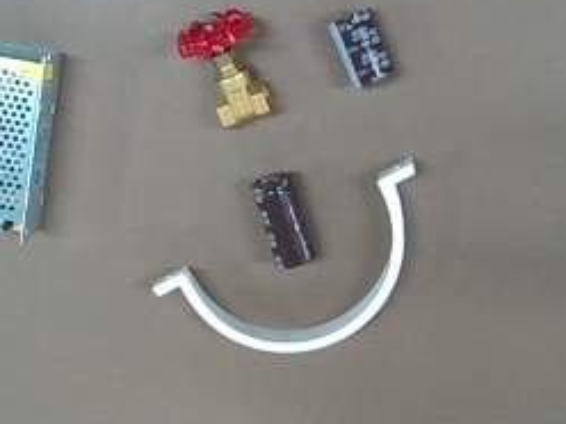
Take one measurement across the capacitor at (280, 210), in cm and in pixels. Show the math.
Physical span ≈ 6.5 cm
Edge pixels: (271, 174), (295, 266)
Apparent span = sqrt((295 - 271)^2 + (266 - 174)^2) = 95 px
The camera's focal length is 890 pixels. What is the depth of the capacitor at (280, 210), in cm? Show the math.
Distance = focal length * physical span / apparent span = 890 * 6.5 / 95 = 60.9 cm
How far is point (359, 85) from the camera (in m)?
0.581
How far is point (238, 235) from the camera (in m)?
0.630
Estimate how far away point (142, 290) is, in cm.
64.1
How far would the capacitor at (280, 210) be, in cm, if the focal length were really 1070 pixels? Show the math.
Distance = focal length * physical span / apparent span = 1070 * 6.5 / 95 = 73.2 cm
